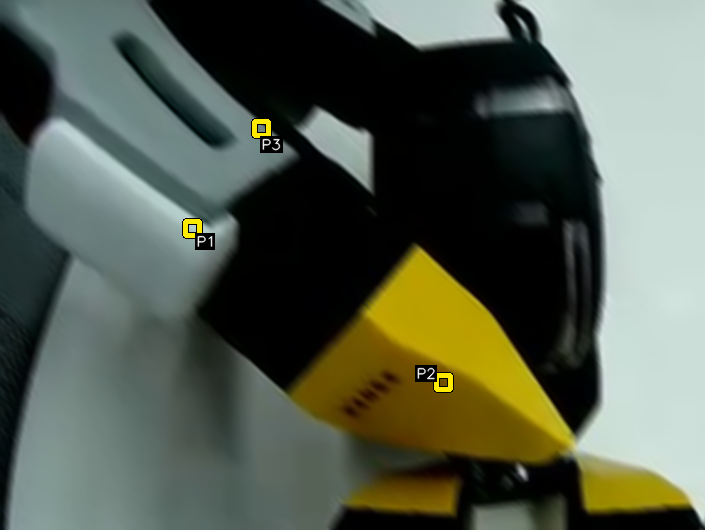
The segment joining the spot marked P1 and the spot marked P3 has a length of 2 cm.
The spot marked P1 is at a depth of 7 cm.
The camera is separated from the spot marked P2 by 8 cm.
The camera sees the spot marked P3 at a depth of 8 cm.
